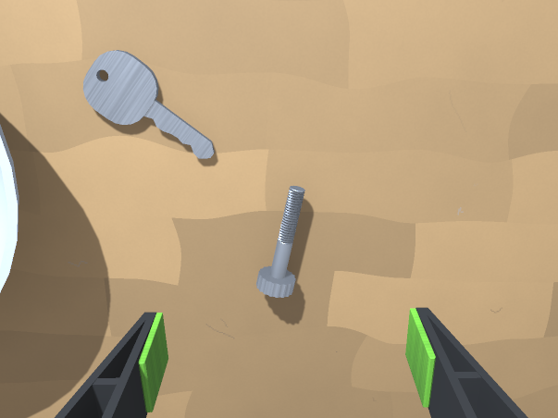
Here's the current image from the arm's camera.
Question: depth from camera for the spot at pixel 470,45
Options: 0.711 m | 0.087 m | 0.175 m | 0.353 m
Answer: 0.175 m

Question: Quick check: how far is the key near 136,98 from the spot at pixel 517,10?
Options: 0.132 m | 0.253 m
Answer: 0.132 m

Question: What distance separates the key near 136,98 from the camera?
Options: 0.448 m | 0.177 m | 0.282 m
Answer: 0.177 m

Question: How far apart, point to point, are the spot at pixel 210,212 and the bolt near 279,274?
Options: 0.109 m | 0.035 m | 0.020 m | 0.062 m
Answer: 0.035 m

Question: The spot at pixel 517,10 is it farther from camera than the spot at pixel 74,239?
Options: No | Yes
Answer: No

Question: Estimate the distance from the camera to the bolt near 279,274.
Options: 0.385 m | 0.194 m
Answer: 0.194 m

